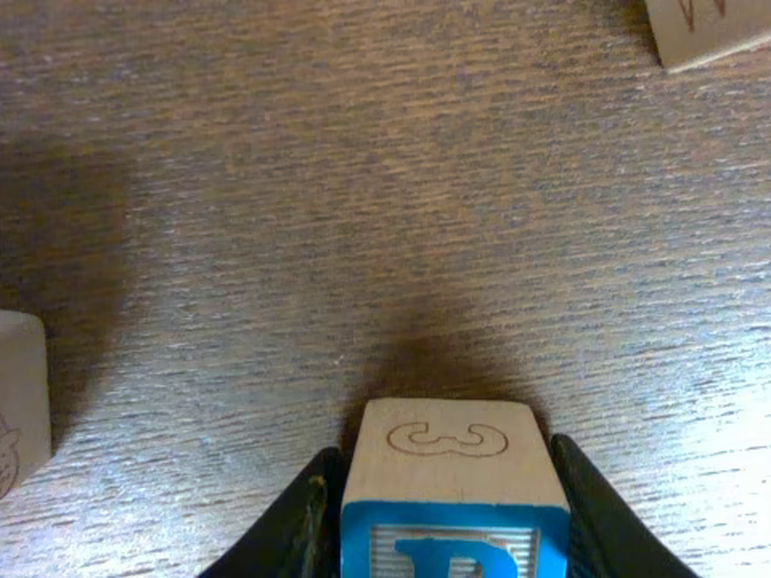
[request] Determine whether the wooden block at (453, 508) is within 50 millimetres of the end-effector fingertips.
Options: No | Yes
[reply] Yes
